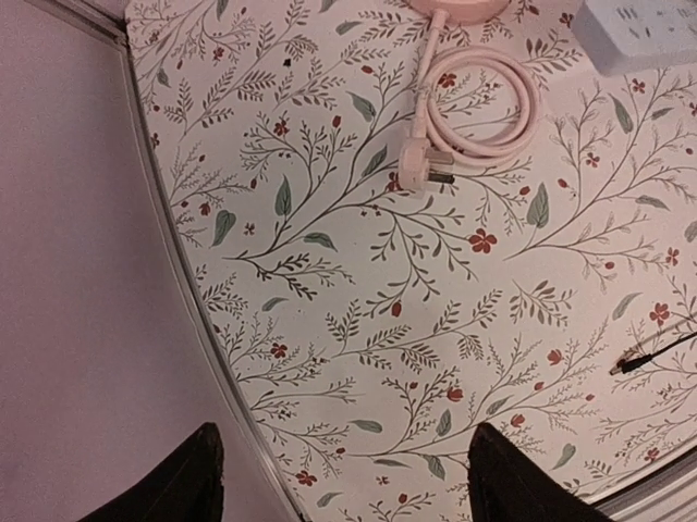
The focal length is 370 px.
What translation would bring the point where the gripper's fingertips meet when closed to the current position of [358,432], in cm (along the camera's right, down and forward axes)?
(1.1, 9.1, 18.5)

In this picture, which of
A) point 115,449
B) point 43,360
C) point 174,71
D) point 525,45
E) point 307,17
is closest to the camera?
point 43,360

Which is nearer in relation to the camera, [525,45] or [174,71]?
[525,45]

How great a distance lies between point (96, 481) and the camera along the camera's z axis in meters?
0.181

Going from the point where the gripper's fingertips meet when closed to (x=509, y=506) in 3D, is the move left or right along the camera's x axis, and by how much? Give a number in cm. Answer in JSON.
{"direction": "right", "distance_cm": 3.7}

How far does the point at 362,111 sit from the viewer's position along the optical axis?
0.274m

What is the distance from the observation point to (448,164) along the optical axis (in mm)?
256

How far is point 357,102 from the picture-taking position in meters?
0.274

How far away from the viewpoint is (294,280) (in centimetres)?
28.9

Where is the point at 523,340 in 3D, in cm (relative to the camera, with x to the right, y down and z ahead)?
(13.1, 6.3, 24.6)

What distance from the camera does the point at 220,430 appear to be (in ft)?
0.992

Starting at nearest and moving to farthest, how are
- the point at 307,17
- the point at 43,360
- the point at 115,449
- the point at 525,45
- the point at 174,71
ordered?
the point at 43,360 → the point at 115,449 → the point at 525,45 → the point at 307,17 → the point at 174,71

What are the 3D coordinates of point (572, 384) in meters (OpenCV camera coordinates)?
(0.174, 0.099, 0.236)

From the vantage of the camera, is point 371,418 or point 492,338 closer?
point 492,338

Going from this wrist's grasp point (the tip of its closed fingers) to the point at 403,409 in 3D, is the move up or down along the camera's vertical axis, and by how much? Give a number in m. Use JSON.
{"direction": "down", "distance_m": 0.067}

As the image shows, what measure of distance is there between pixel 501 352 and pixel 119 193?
374 millimetres

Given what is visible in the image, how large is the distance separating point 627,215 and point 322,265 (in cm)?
24.1

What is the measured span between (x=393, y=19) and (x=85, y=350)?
0.360m

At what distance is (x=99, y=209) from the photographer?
0.292 m

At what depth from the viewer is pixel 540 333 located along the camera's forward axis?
243 millimetres

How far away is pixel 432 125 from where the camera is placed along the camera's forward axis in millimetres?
250

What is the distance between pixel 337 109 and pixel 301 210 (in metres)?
0.086

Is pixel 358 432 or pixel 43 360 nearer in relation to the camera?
pixel 43 360

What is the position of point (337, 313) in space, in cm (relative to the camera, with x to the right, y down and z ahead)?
(-0.6, 4.4, 28.1)

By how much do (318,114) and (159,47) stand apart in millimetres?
219

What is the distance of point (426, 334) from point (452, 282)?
0.141 feet

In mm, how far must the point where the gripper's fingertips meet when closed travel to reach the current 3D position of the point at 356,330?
185
